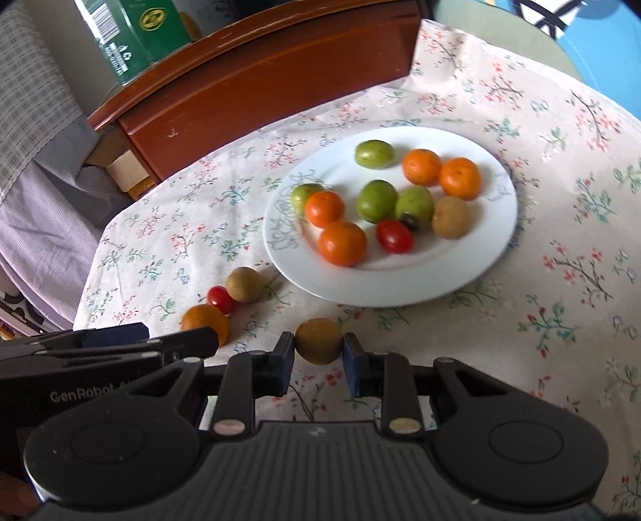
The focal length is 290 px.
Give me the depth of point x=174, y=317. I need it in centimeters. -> About 24.2 centimeters.
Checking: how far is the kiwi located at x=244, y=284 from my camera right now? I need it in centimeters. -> About 20.9 centimeters.
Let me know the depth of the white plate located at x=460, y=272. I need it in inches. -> About 6.6 inches.
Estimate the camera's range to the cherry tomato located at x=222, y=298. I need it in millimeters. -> About 216 millimeters.
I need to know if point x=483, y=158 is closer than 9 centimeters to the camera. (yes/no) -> No.
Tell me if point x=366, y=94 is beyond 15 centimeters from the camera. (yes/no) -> Yes.
